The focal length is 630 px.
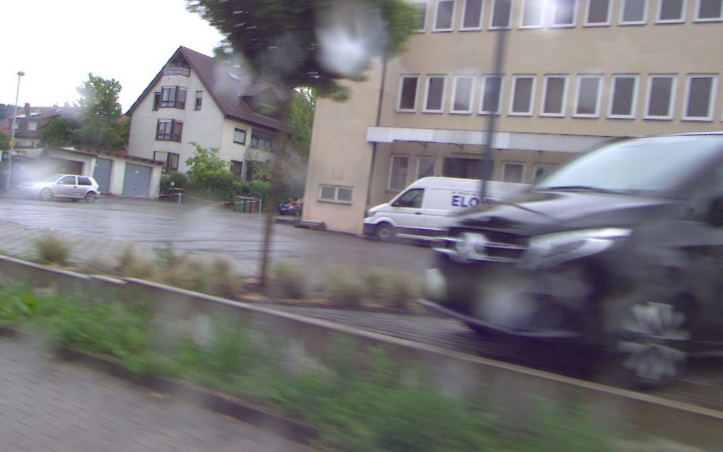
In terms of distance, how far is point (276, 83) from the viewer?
685cm

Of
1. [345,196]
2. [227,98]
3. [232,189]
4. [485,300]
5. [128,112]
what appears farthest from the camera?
[128,112]

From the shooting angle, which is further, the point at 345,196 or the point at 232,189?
the point at 232,189

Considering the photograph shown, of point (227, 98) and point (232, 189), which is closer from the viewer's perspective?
point (232, 189)

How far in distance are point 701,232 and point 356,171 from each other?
22.8m

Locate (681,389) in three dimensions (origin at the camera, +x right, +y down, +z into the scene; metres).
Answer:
(2.19, 1.08, 4.38)

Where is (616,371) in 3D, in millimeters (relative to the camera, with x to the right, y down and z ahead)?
(1592, 876, 3980)

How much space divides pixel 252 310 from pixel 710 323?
11.7ft

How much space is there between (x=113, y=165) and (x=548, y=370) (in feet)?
141

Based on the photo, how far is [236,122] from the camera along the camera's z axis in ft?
170

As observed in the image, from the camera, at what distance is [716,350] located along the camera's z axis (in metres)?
4.32

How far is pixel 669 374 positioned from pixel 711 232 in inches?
38.3

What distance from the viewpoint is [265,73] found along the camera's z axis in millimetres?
6553

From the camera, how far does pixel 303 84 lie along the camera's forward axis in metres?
7.09

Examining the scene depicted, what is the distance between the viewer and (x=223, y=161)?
4753 cm

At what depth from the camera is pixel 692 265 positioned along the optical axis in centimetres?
405

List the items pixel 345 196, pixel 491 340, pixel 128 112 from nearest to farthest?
pixel 491 340, pixel 345 196, pixel 128 112

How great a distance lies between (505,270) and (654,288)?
0.93 m

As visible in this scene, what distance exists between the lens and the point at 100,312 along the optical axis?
18.5ft

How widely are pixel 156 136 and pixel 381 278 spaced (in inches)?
2054

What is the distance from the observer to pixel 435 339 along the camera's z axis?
17.1ft

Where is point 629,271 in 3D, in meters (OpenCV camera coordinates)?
(1.63, 0.27, 3.90)

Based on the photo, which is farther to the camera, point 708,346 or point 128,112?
point 128,112
